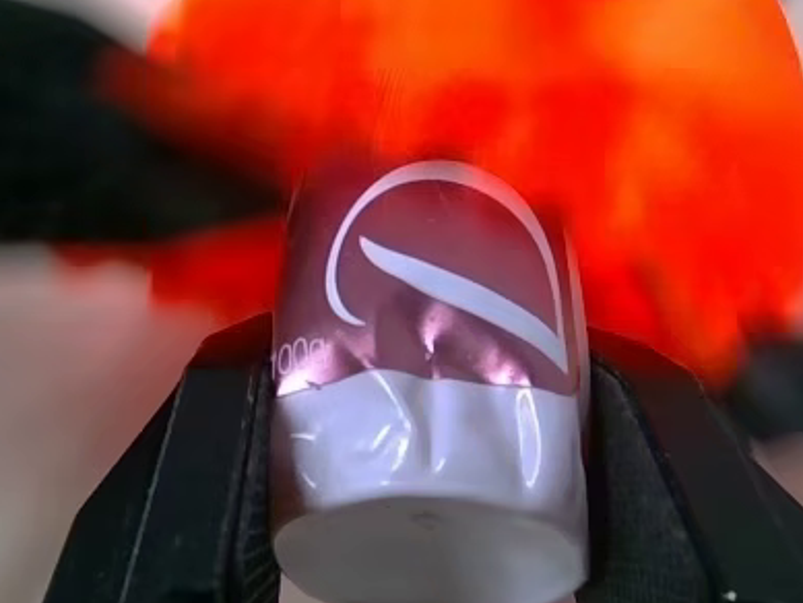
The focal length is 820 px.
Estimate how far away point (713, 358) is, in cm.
10.8
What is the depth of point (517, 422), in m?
0.07
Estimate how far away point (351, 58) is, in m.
0.11
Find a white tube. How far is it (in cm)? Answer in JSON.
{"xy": [428, 426], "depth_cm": 6.6}
